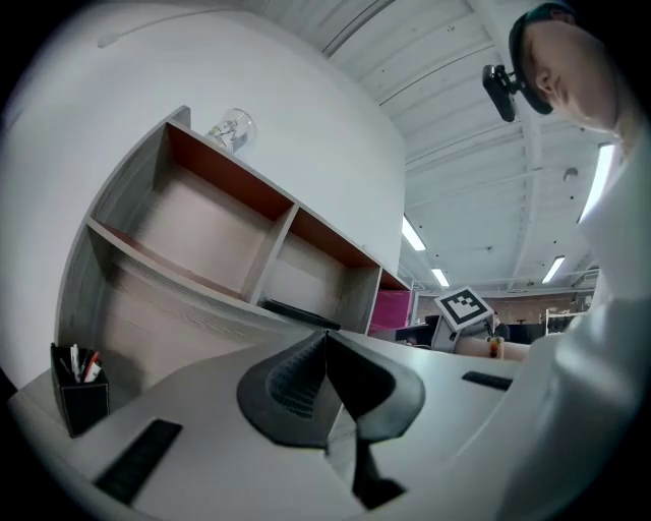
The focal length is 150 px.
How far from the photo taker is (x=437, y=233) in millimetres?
2453

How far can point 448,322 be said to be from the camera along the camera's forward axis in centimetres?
16.4

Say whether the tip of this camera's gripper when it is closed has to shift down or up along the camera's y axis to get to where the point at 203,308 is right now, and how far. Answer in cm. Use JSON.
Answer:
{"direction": "down", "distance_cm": 5.3}

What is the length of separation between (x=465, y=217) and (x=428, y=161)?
1.18m

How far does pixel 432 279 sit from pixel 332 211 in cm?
506.2

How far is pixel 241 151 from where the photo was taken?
1.106 ft

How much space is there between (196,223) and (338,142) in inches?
24.86

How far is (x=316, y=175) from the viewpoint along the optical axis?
49.2cm

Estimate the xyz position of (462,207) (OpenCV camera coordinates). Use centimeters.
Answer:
(199.7, -76.6, 172.9)

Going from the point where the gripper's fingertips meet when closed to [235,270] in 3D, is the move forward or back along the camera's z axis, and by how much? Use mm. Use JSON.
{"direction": "forward", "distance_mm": 216}

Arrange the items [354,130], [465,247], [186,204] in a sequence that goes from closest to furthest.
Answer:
[186,204] → [354,130] → [465,247]

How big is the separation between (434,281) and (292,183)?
17.690 feet

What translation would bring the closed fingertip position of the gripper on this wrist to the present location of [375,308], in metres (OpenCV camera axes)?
(0.196, 0.144, 0.473)

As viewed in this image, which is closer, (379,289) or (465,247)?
(379,289)

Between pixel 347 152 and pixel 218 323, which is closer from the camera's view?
pixel 218 323

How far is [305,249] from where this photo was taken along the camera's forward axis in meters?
0.44

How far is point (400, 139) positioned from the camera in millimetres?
1158

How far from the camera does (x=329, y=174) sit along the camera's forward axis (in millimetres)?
528

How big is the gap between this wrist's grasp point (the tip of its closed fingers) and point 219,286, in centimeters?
29.8

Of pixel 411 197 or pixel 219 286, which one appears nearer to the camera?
pixel 219 286

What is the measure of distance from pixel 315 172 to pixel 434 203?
2.24m

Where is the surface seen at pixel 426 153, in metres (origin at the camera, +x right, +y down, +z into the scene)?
(1.144, -1.200, 1.335)

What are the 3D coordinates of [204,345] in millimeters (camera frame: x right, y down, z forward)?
(-266, 191, 263)

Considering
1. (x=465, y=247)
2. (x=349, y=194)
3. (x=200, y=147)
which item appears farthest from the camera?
(x=465, y=247)

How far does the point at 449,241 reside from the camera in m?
2.52

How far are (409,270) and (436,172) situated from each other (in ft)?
10.68

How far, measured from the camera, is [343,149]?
59.8 centimetres
